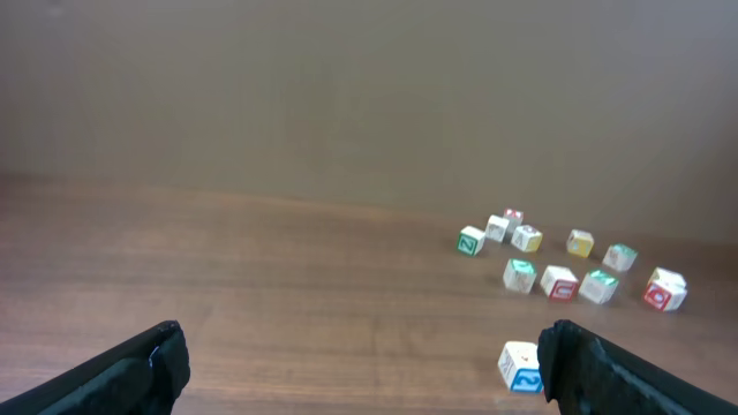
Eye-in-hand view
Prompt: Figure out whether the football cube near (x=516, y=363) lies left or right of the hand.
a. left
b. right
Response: b

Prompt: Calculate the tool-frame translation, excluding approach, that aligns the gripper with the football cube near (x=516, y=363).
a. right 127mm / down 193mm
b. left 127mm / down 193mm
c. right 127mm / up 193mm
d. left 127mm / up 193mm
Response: a

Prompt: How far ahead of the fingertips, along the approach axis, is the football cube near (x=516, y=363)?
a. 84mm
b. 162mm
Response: b

